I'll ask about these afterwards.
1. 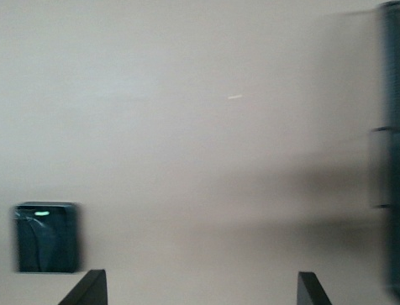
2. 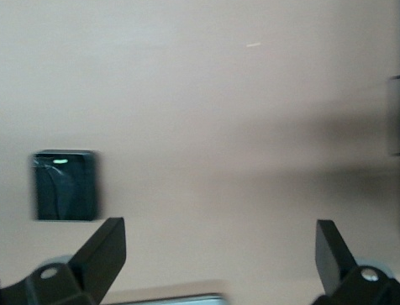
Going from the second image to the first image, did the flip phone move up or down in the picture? Down
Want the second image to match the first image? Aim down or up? Up
